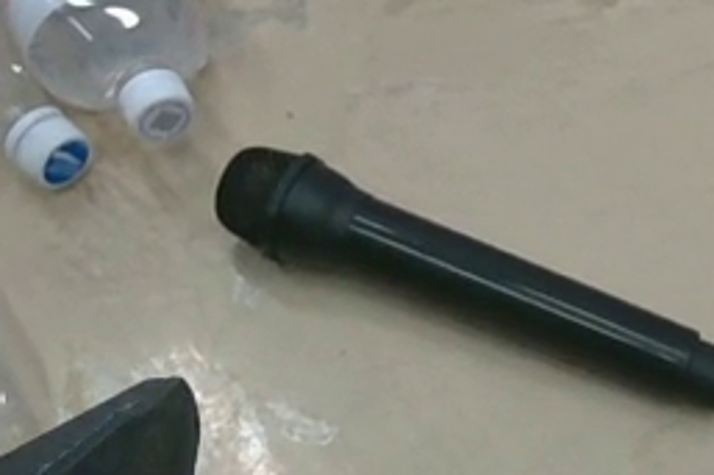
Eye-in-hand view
Horizontally in the photo, is the path from the black microphone to the white cap at (54, 154) to the right or to the left?
Left
Is the white cap at (54, 154) thinner than 0.06 metres in width?
Yep
